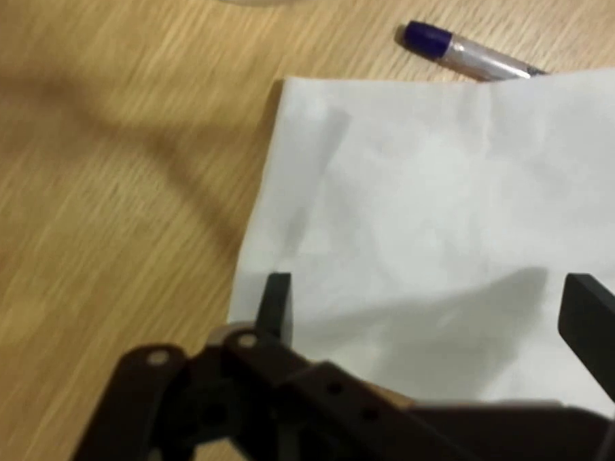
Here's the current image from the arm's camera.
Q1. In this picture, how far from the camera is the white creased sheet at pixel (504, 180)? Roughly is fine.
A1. 18 centimetres.

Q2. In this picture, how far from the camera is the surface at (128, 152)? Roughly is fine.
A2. 17 centimetres.

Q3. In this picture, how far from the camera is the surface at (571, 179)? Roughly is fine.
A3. 18 centimetres.

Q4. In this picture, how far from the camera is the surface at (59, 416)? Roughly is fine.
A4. 19 centimetres.

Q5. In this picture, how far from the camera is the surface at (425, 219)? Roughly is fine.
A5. 18 centimetres.

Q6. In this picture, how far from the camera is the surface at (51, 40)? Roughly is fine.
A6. 17 centimetres.

